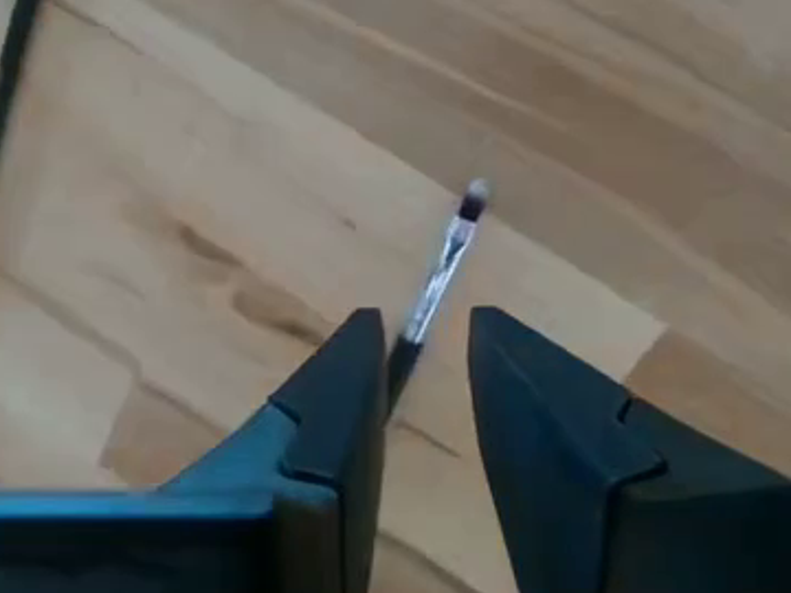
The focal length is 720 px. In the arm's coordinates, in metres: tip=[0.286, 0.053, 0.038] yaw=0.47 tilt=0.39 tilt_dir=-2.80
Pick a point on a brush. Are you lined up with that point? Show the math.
Brush: at (438, 282)
Where the gripper would land: (503, 237)
Error right in the picture: about -0.013 m
Error up in the picture: about -0.012 m
Picture right, in the arm's axes = (cos(yaw), sin(yaw)) = (cos(0.47), sin(0.47)) = (0.892, 0.453)
Picture up, in the arm's axes = (-sin(yaw), cos(yaw)) = (-0.453, 0.892)
Move = error right * picture right + error up * picture up = -0.013 * (0.892, 0.453) + (-0.012) * (-0.453, 0.892) = (-0.006, -0.017) m
Goal = tip + move = (0.286, 0.053) + (-0.006, -0.017) = (0.280, 0.036) m
Length of the move = sqrt((-0.006)^2 + (-0.017)^2) = 0.018 m
Lined up (within 0.02 m)? 0.018 < 0.02, so yes
